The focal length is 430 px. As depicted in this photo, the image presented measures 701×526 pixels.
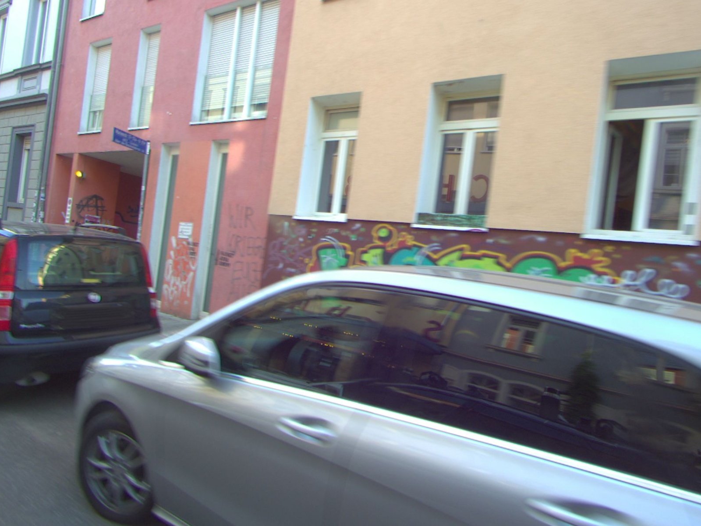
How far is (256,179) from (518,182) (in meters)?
4.41

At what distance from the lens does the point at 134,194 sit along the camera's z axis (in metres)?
13.2

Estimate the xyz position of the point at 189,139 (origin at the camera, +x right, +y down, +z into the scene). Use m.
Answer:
(-3.06, -2.28, 8.58)

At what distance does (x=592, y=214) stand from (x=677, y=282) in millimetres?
1110

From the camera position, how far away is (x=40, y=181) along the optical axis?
38.3ft

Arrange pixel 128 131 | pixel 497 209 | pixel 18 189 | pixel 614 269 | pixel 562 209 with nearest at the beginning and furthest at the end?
pixel 614 269 → pixel 562 209 → pixel 497 209 → pixel 128 131 → pixel 18 189

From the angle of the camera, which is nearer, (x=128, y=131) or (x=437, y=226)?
(x=437, y=226)

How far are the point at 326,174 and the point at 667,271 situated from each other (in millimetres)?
4988

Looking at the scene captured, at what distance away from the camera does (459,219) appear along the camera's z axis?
5293mm

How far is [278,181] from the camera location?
6.97 metres

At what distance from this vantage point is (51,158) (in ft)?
38.1

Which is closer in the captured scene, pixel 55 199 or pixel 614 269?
pixel 614 269

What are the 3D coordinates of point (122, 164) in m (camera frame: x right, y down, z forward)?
(-5.80, -2.41, 11.50)

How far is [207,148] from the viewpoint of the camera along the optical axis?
8261 mm

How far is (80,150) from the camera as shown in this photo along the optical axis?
1083 centimetres

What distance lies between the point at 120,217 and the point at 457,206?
10838 millimetres

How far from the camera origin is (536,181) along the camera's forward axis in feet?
15.7

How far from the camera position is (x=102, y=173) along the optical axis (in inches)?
448

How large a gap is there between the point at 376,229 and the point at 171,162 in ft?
17.8

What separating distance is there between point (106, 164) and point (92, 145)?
0.98m

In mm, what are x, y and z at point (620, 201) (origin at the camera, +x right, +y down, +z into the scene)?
(3251, -708, 5035)

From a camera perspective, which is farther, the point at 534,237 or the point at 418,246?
the point at 418,246

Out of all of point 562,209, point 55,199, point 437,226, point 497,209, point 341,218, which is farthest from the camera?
point 55,199
